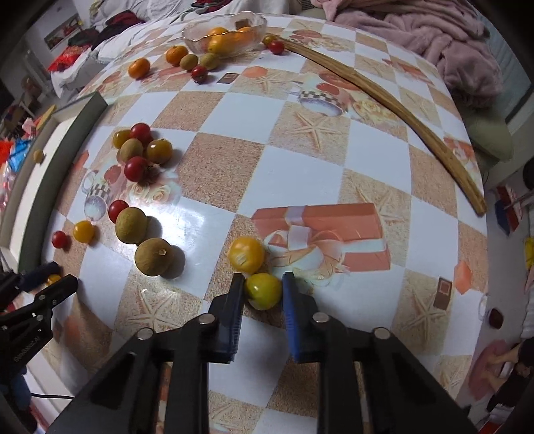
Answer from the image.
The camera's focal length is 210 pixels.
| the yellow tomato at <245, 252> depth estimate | 11.6 centimetres |
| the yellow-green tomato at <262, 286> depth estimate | 11.1 centimetres |
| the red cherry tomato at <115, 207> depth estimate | 13.3 centimetres |
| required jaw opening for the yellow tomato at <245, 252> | 2.1 centimetres |
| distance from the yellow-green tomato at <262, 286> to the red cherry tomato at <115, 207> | 12.8 centimetres |
